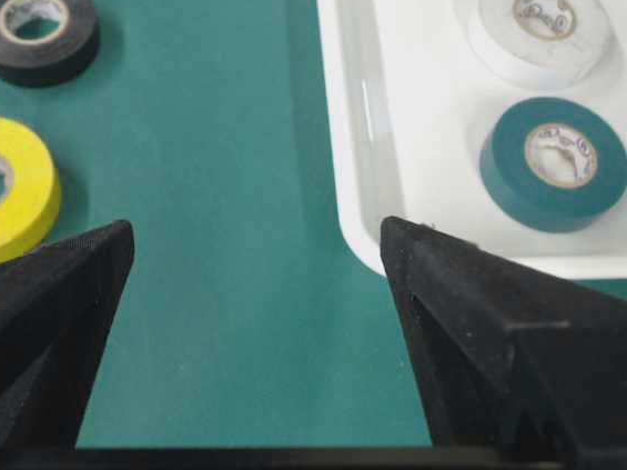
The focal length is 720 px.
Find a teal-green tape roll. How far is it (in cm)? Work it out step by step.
Position in the image: (554, 159)
Endpoints: (496, 127), (612, 204)
Size in pixels = sqrt((612 - 496)^2 + (204 - 127)^2) = 139 px
Physical size ≈ 6.6 cm
Distance from the camera = focal length * physical size / size in pixels = 720 * 6.6 / 139 = 34.2 cm
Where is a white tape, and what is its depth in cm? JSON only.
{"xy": [539, 28], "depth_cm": 41.0}
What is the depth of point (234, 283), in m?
0.34
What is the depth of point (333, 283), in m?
0.34
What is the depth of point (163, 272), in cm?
33.8
